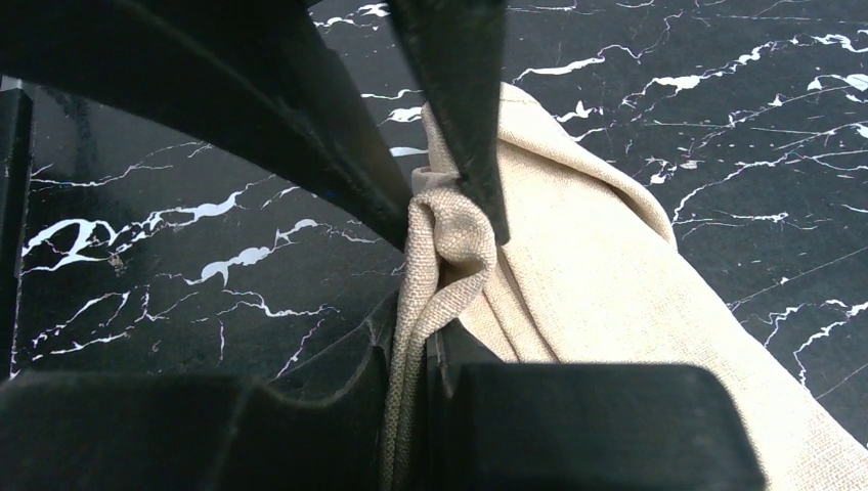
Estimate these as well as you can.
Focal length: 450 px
Sideways adjustment for the cloth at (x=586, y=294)? (in millimeters) No need to be exact.

right 66

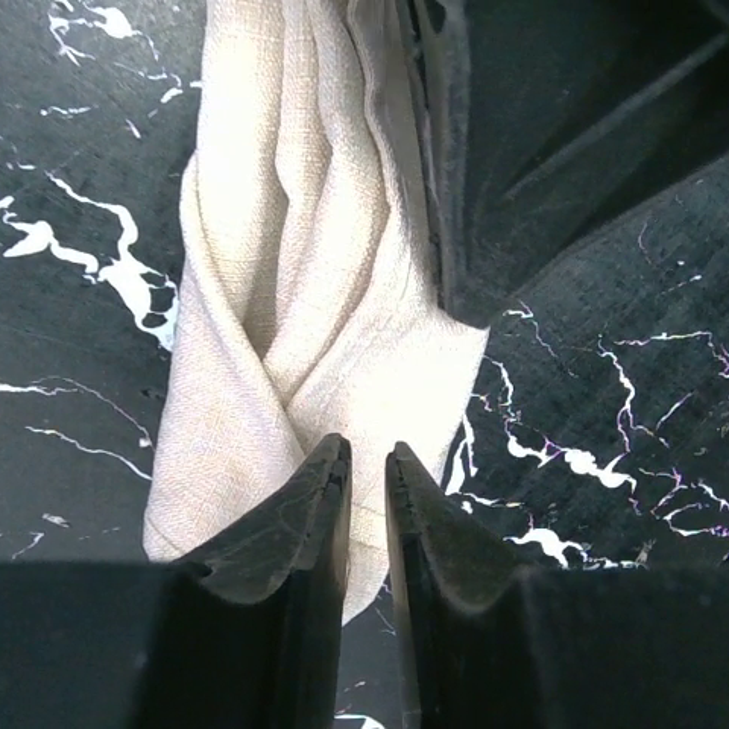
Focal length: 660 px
Sideways adjustment for the cloth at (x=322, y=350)? (in millimeters) No need to be exact.

left 10

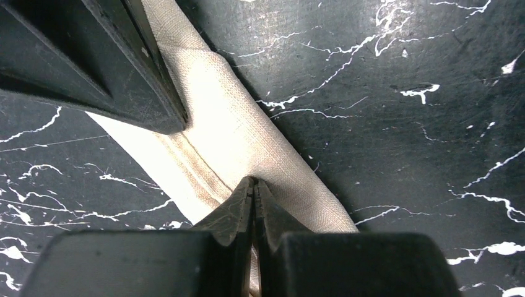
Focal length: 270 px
Sideways adjustment for the cloth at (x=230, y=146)? (in millimeters) No need to be exact.

left 12

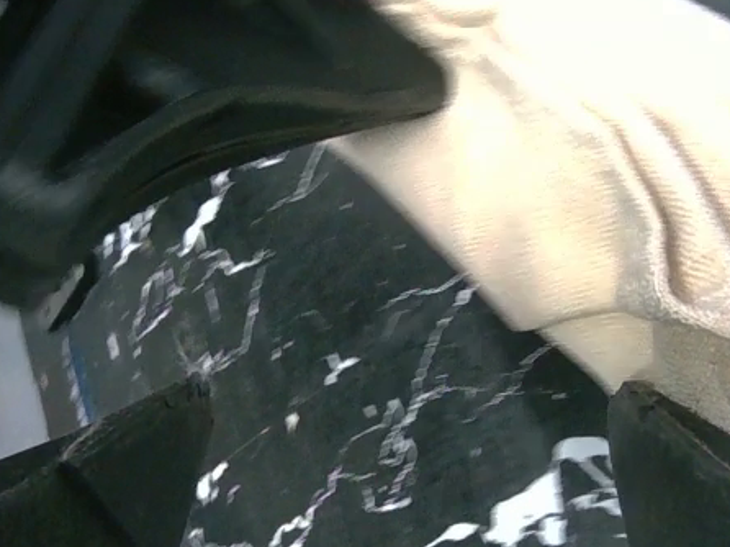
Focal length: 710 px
Sideways adjustment for the cloth at (x=698, y=208)? (in millimeters) No need to be exact.

right 55

